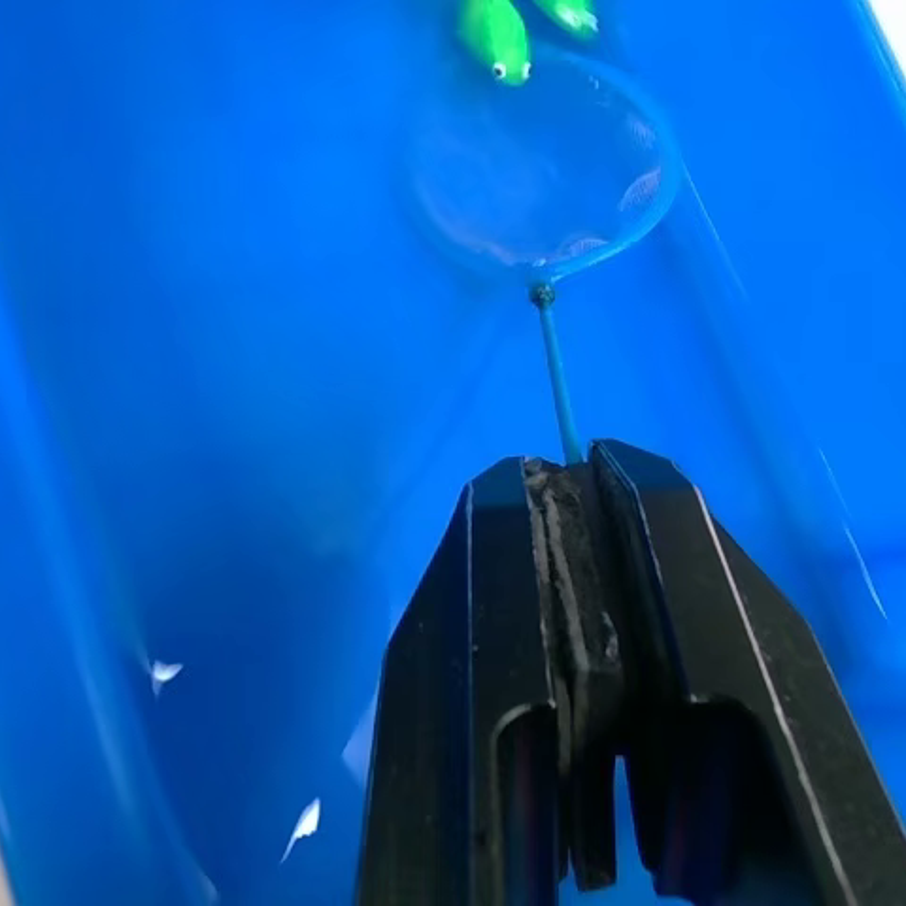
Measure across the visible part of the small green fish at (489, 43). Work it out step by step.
True size ≈ 1.5 cm
Endpoints: (463, 43), (527, 43)
Size in the image = 527 - 463 = 64 px
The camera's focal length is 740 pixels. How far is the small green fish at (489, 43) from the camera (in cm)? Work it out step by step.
Distance from the camera = focal length · true size / size in the image = 740 · 1.5 / 64 = 17.3 cm
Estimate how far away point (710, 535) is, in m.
0.068
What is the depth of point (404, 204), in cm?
15.8
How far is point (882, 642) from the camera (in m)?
0.175
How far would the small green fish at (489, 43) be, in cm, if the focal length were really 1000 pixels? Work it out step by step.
Distance from the camera = focal length · true size / size in the image = 1000 · 1.5 / 64 = 23.4 cm
